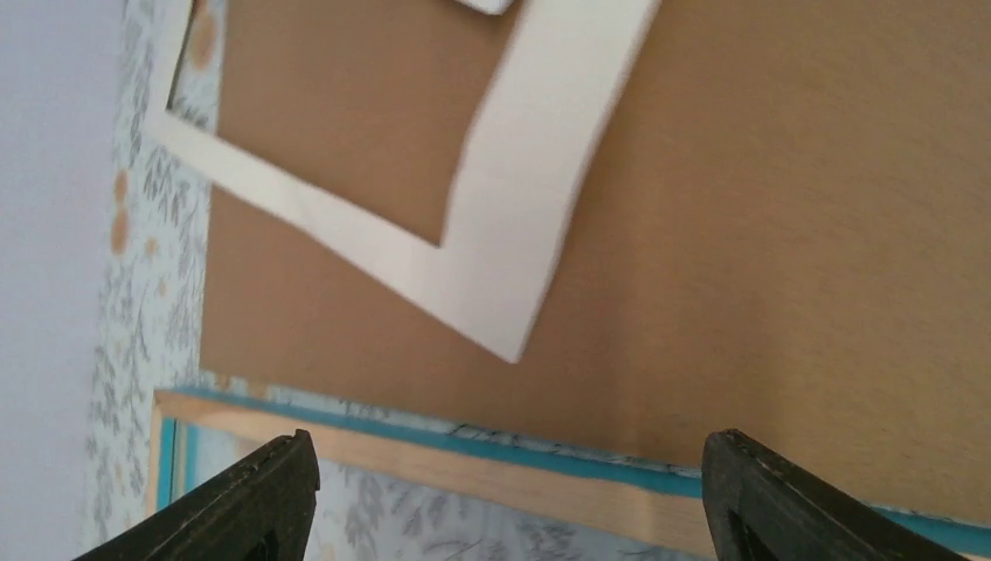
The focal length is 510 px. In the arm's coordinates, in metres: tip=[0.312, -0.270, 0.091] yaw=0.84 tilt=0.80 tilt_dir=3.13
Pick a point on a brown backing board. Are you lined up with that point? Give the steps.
Brown backing board: pixel (769, 303)
Spot straight below the gripper: (642, 415)
Error right in the image ≈ 0.037 m
Error up in the image ≈ 0.033 m
Image right, in the arm's axes = (cos(yaw), sin(yaw)) = (cos(0.84), sin(0.84)) = (0.667, 0.745)
Image up, in the arm's axes = (-sin(yaw), cos(yaw)) = (-0.745, 0.667)
Move = error right × image right + error up × image up = 0.037 × (0.667, 0.745) + 0.033 × (-0.745, 0.667) = (0.000, 0.050) m
New position = tip + move = (0.312, -0.270) + (0.000, 0.050) = (0.312, -0.220) m
Distance to move = √(0.000² + 0.050²) = 0.050 m
Lined up (within 0.02 m)? 0.050 ≥ 0.02, so no
